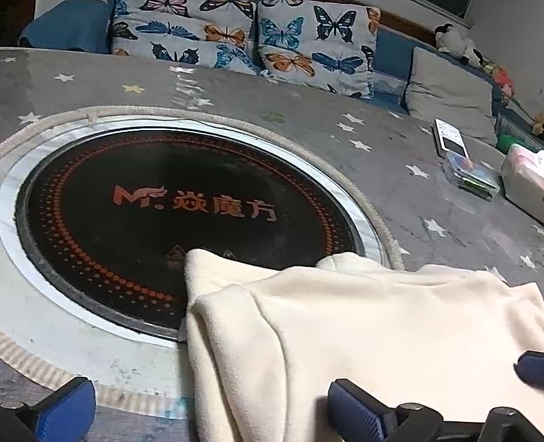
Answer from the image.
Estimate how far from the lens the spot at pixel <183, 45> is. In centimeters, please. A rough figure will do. 164
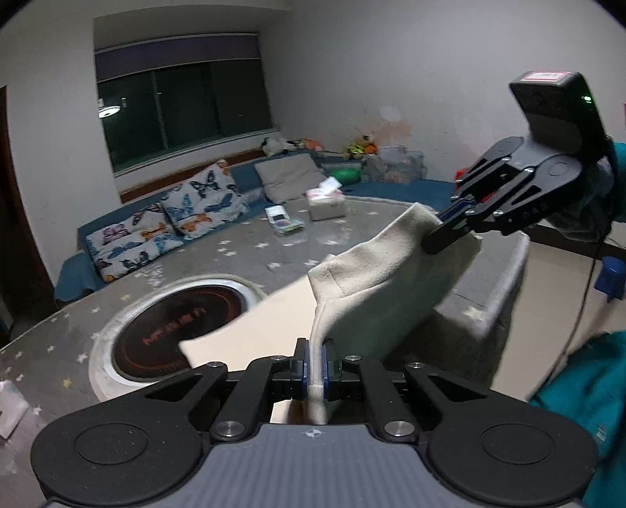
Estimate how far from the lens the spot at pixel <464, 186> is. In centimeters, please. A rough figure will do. 23
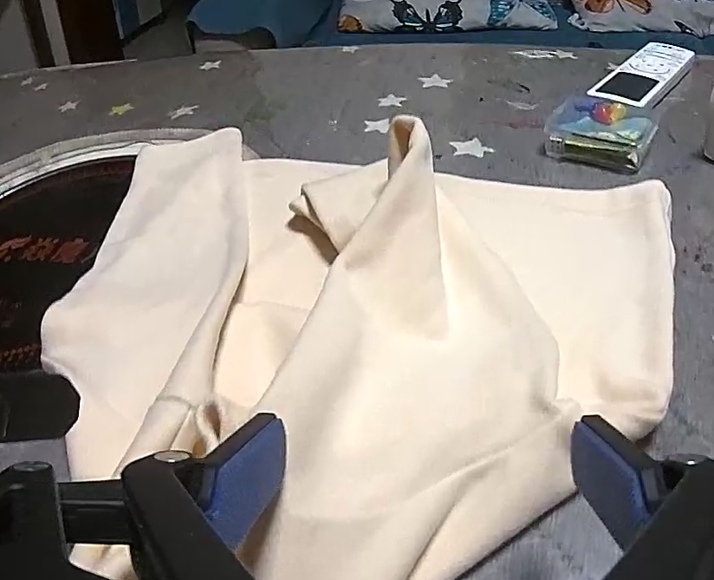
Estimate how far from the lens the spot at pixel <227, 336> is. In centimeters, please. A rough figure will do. 26
